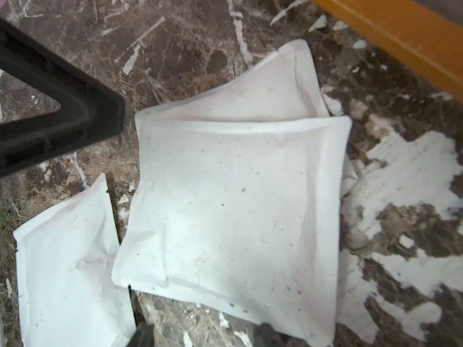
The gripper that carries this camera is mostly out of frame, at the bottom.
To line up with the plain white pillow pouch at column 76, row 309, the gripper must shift left.
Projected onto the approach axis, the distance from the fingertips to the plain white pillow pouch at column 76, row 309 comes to 5.8 centimetres.
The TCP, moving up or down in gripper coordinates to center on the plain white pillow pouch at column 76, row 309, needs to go 5.5 centimetres down.
